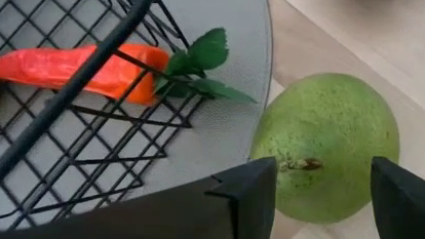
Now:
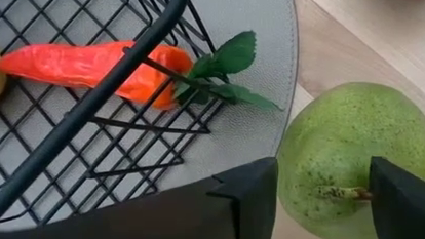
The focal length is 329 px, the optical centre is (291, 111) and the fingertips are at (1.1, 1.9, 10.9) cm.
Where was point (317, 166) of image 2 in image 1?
[277, 144]
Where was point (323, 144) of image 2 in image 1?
[285, 125]
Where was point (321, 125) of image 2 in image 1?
[286, 110]
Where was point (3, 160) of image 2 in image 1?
out of view
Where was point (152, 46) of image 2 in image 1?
[122, 39]
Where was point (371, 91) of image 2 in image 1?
[334, 80]
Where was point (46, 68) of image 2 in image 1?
[33, 71]
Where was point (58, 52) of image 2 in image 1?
[44, 56]
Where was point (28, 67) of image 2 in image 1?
[15, 71]
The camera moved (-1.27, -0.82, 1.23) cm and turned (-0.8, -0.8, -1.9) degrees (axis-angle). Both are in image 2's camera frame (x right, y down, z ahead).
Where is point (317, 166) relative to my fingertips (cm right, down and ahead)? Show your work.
In image 1: (277, 144)
Lens distortion: small
Corrected for the turn = (277, 144) rotated by (0.8, 0.8, 1.9) degrees = (281, 139)
Disparity in x = 281 - 317 = -36 px
Pixels from centre = 281 - 291 = -10 px
Depth = (focal length · move right - pixels from centre · move ahead) / disparity = (329 · (-1.27) - (-10) · 1.23) / (-36) = (-417.83 - (-12.3)) / (-36) = -405.53 / (-36) = 11.3 cm
Right of the camera = (x - centre x) · depth / focal length = (317 - 291) · 11.3 / 329 = 0.9 cm
Down from the camera = (y - centre y) · depth / focal length = (166 - 111) · 11.3 / 329 = 1.9 cm
Offset = (right, down, depth) - fingertips = (0.9, 1.9, 11.3) - (1.1, 1.9, 10.9) = (-0.2, 0.0, 0.4) cm
Would closing now pinch that exact spot? yes
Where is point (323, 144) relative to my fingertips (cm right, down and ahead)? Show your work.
In image 1: (285, 125)
Lens distortion: small
Corrected for the turn = (285, 125) rotated by (0.8, 0.8, 1.9) degrees = (289, 120)
Disparity in x = 289 - 323 = -34 px
Pixels from centre = 289 - 291 = -2 px
Depth = (focal length · move right - pixels from centre · move ahead) / disparity = (329 · (-1.27) - (-2) · 1.23) / (-34) = (-417.83 - (-2.46)) / (-34) = -415.37 / (-34) = 12.2 cm
Right of the camera = (x - centre x) · depth / focal length = (323 - 291) · 12.2 / 329 = 1.2 cm
Down from the camera = (y - centre y) · depth / focal length = (144 - 111) · 12.2 / 329 = 1.2 cm
Offset = (right, down, depth) - fingertips = (1.2, 1.2, 12.2) - (1.1, 1.9, 10.9) = (0.1, -0.7, 1.3) cm
Would closing now pinch that exact spot? maybe
